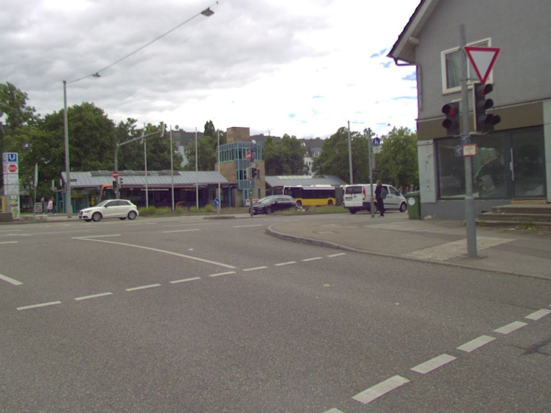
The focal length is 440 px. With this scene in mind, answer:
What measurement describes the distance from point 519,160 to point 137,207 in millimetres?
23514

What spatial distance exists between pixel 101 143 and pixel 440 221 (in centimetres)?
6591

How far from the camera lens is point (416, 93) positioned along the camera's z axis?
16.4 metres

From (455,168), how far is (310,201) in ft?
144

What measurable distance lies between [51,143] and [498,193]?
62506 millimetres

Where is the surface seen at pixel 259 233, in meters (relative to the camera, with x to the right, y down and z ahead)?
(-0.49, 0.76, 12.64)

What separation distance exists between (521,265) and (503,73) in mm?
9163

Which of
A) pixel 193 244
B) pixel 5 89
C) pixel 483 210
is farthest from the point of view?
pixel 5 89

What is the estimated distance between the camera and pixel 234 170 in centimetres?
5999

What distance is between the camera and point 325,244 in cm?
997

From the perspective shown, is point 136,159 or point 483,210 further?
point 136,159

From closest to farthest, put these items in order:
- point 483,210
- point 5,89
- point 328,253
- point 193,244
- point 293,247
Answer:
point 328,253
point 293,247
point 193,244
point 483,210
point 5,89

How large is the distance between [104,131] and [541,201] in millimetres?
62995

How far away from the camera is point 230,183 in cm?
5585

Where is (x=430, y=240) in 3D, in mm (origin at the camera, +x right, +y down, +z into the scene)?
(3375, 710, 9922)

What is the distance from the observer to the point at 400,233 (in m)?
10.9

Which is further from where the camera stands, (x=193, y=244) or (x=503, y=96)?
(x=503, y=96)

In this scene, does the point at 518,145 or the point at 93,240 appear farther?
the point at 518,145

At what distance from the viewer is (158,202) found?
45.2 meters

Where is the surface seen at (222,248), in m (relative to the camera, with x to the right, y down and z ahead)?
(-1.16, 0.87, 9.54)

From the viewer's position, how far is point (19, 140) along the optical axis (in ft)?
201

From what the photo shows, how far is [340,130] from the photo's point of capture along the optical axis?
249 feet

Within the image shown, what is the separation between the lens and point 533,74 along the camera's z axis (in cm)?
1361
